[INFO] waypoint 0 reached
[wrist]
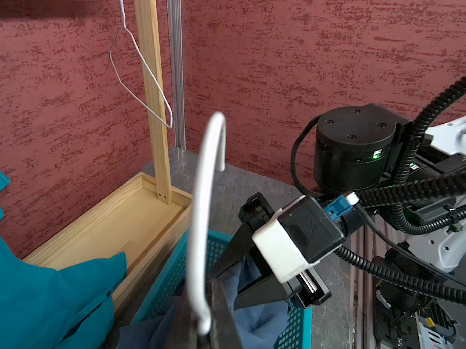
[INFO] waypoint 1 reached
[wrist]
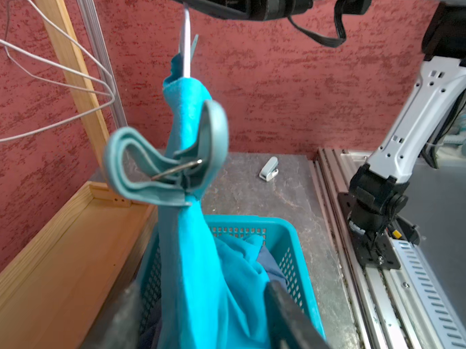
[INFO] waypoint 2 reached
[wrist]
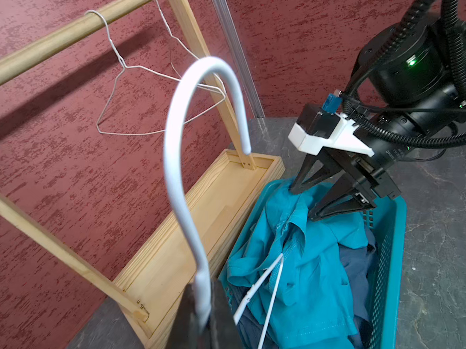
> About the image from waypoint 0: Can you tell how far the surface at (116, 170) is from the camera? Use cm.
About 71.1 cm
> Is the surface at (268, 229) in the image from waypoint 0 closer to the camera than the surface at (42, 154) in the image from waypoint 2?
Yes
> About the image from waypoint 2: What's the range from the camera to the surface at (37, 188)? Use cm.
About 49.1 cm
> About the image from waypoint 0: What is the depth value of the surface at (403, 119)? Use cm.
About 20.8 cm
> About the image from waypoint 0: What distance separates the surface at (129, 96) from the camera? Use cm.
About 66.9 cm
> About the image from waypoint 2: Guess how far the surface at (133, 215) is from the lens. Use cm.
About 69.5 cm
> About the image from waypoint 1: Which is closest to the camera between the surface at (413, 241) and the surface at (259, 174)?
The surface at (413, 241)
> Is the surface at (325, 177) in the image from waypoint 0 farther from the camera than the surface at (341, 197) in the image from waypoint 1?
No
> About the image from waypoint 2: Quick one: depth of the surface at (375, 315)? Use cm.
About 38.2 cm
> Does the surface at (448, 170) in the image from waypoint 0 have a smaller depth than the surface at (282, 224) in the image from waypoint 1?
Yes
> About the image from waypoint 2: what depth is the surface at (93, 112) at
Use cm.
About 55.7 cm
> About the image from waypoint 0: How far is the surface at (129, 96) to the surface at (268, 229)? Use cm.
About 67.8 cm
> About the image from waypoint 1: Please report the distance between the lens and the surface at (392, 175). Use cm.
About 45.0 cm
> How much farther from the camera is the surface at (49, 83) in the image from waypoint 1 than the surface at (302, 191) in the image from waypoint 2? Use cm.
15.8 cm
